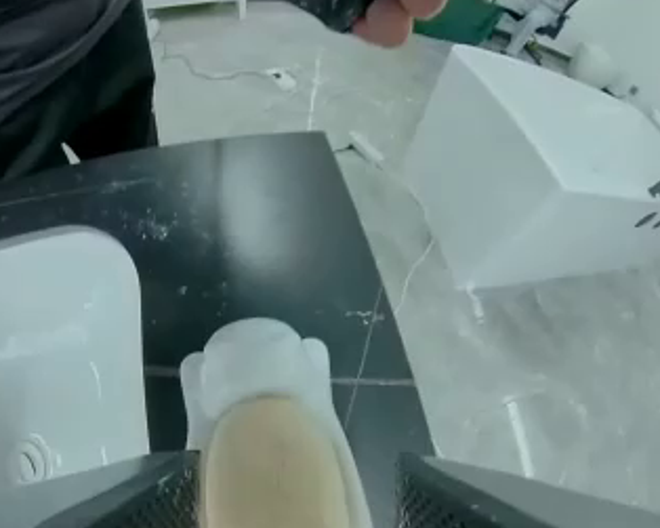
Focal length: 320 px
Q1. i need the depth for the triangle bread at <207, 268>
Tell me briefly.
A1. No triangle bread in view, so I can't say.

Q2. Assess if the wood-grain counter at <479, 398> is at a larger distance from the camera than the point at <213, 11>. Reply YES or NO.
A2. I can't spot any wood-grain counter.

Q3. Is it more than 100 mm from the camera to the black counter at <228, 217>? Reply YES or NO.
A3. YES

